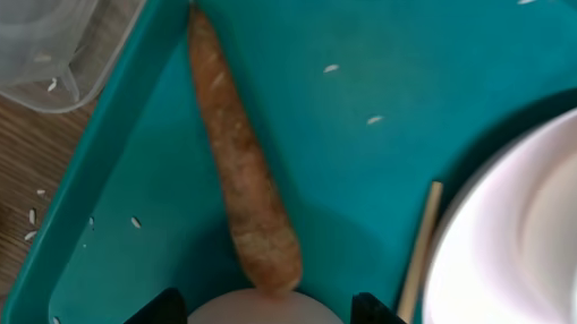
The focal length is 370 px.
Query: I'd like the distance from the camera to the teal tray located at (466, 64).
A: 8.7 cm
B: 16.2 cm
C: 30.3 cm
Result: B: 16.2 cm
Query: How far is the white plate located at (536, 199) laterally from where the fingertips are?
A: 12.3 cm right
B: 12.3 cm left
Result: A: 12.3 cm right
Query: Is the teal tray positioned to the left or right of the gripper in this frame?
A: left
B: right
Result: B: right
Query: Distance of the white plate located at (536, 199) from the lens?
A: 16.7 cm
B: 125.7 cm
C: 32.7 cm
D: 64.1 cm
Result: A: 16.7 cm
